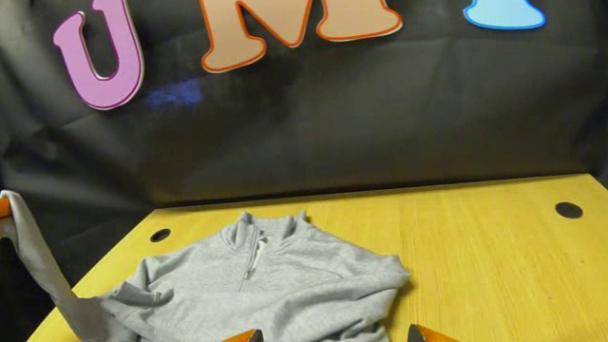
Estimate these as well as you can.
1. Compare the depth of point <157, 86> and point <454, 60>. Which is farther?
Point <157, 86>.
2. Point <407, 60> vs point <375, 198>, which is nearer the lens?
Point <407, 60>.
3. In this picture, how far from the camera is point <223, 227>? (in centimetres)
Around 60.0 centimetres.
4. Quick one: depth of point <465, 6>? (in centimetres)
Around 42.9 centimetres.
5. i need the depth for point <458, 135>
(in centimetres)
Around 52.7 centimetres.
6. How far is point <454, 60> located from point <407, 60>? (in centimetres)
Around 8.8 centimetres.
